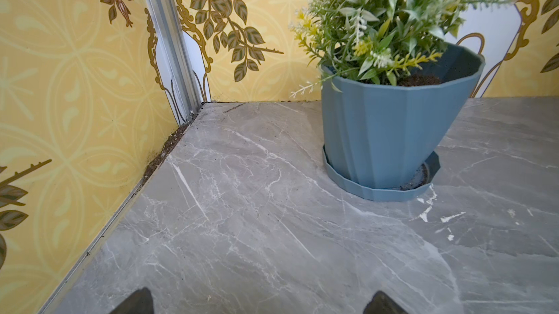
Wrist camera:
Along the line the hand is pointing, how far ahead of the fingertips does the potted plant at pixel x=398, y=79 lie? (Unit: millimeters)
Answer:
Moving straight along its axis, the tool tip reaches the level of the potted plant at pixel x=398, y=79 after 134 mm.
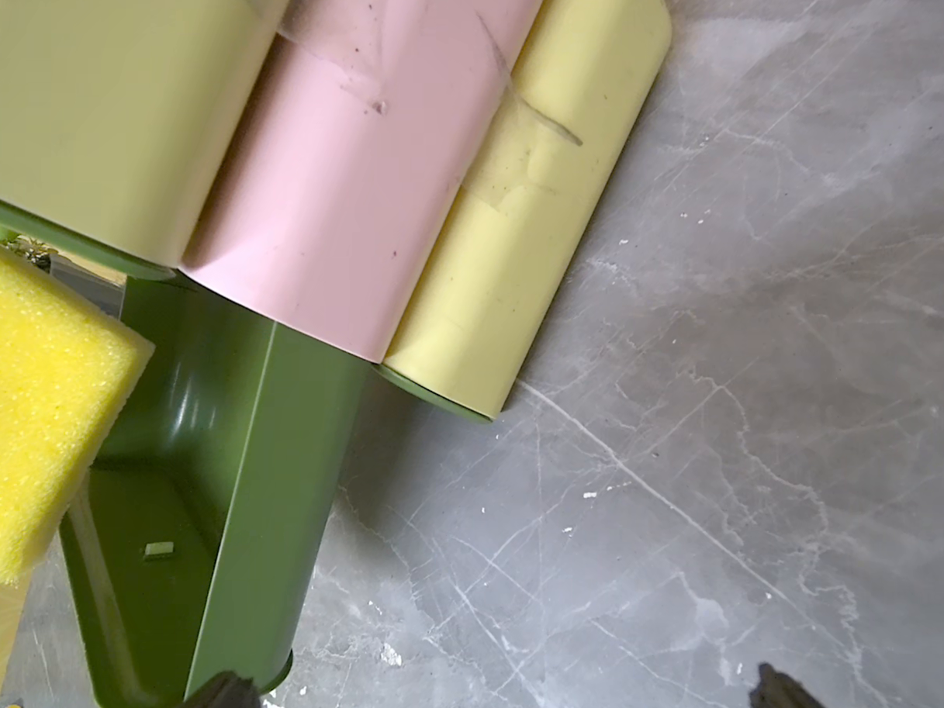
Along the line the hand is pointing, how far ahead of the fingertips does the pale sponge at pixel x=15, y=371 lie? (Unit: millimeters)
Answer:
Moving straight along its axis, the tool tip reaches the level of the pale sponge at pixel x=15, y=371 after 107 mm.
